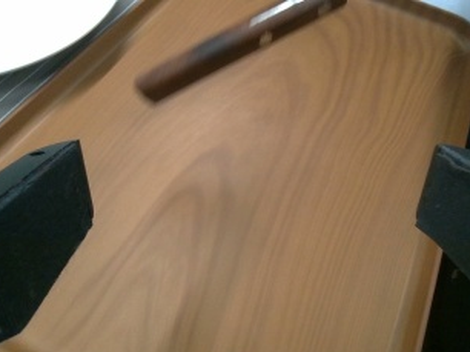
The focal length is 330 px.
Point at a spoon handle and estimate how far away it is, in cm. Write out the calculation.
Location: (237, 46)
Opposite edges: (232, 26), (246, 53)
Size in the image = √((246 - 232)² + (53 - 26)²) = 30 px
Actual size ≈ 1.2 cm
Distance from the camera = focal length × actual size / size in the image = 330 × 1.2 / 30 = 13.2 cm
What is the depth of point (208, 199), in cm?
20.1
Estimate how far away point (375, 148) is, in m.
0.227
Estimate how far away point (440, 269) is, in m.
0.186
